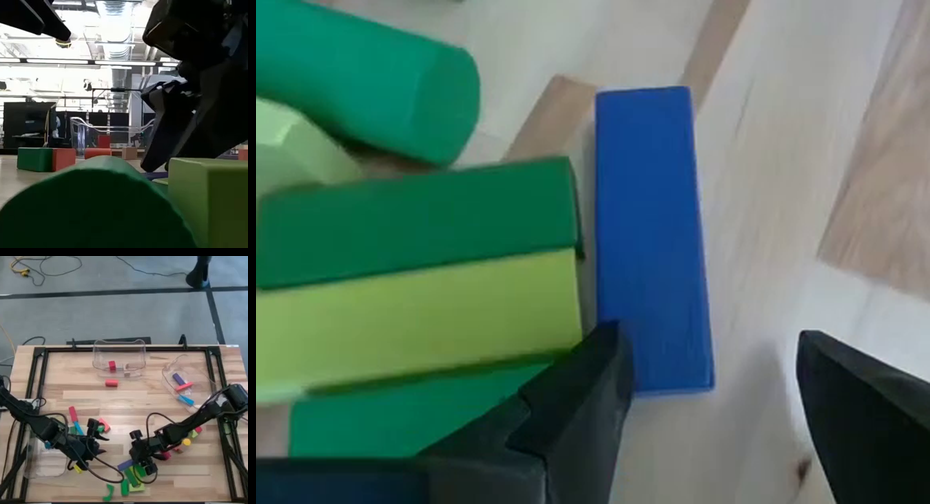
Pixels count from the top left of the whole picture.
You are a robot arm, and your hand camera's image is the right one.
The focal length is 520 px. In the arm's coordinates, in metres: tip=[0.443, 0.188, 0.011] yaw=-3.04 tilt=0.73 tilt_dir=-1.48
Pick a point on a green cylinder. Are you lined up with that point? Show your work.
Green cylinder: pixel (323, 75)
Where the gripper would land if lowered straight down: (716, 349)
Error right in the image ~ -0.085 m
Error up in the image ~ 0.054 m
Image right, in the arm's axes = (cos(yaw), sin(yaw)) = (cos(-3.04), sin(-3.04)) = (-0.995, -0.101)
Image up, in the arm's axes = (-sin(yaw), cos(yaw)) = (0.101, -0.995)
Move = error right * image right + error up * image up = -0.085 * (-0.995, -0.101) + 0.054 * (0.101, -0.995) = (0.090, -0.045) m
New position = tip + move = (0.443, 0.188) + (0.090, -0.045) = (0.533, 0.143) m
Distance to move = sqrt(0.090**2 + (-0.045)**2) = 0.101 m
Lined up (within 0.02 m)? 0.101 >= 0.02, so no
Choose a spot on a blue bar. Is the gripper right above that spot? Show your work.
Blue bar: pixel (651, 233)
Where the gripper would land if lowered straight down: (716, 349)
Error right in the image ~ -0.015 m
Error up in the image ~ 0.025 m
Image right, in the arm's axes = (cos(yaw), sin(yaw)) = (cos(-3.04), sin(-3.04)) = (-0.995, -0.101)
Image up, in the arm's axes = (-sin(yaw), cos(yaw)) = (0.101, -0.995)
Move = error right * image right + error up * image up = -0.015 * (-0.995, -0.101) + 0.025 * (0.101, -0.995) = (0.017, -0.023) m
New position = tip + move = (0.443, 0.188) + (0.017, -0.023) = (0.460, 0.165) m
Distance to move = sqrt(0.017**2 + (-0.023)**2) = 0.029 m
Lined up (within 0.02 m)? 0.029 >= 0.02, so no
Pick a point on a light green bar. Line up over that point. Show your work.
Light green bar: pixel (403, 323)
Where the gripper would land if lowered straight down: (716, 349)
Error right in the image ~ -0.064 m
Error up in the image ~ 0.004 m
Image right, in the arm's axes = (cos(yaw), sin(yaw)) = (cos(-3.04), sin(-3.04)) = (-0.995, -0.101)
Image up, in the arm's axes = (-sin(yaw), cos(yaw)) = (0.101, -0.995)
Move = error right * image right + error up * image up = -0.064 * (-0.995, -0.101) + 0.004 * (0.101, -0.995) = (0.064, 0.002) m
New position = tip + move = (0.443, 0.188) + (0.064, 0.002) = (0.507, 0.190) m
Distance to move = sqrt(0.064**2 + 0.002**2) = 0.064 m
Lined up before moving (within 0.02 m)? 0.064 >= 0.02, so no
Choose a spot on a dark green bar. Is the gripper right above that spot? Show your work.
Dark green bar: pixel (409, 219)
Where the gripper would land if lowered straight down: (716, 349)
Error right in the image ~ -0.066 m
Error up in the image ~ 0.026 m
Image right, in the arm's axes = (cos(yaw), sin(yaw)) = (cos(-3.04), sin(-3.04)) = (-0.995, -0.101)
Image up, in the arm's axes = (-sin(yaw), cos(yaw)) = (0.101, -0.995)
Move = error right * image right + error up * image up = -0.066 * (-0.995, -0.101) + 0.026 * (0.101, -0.995) = (0.068, -0.019) m
New position = tip + move = (0.443, 0.188) + (0.068, -0.019) = (0.511, 0.169) m
Distance to move = sqrt(0.068**2 + (-0.019)**2) = 0.071 m
Lined up (within 0.02 m)? 0.071 >= 0.02, so no
